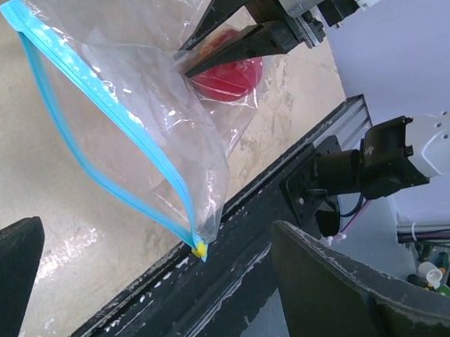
The separation between the fingertips and the red fruit measures 266 mm.
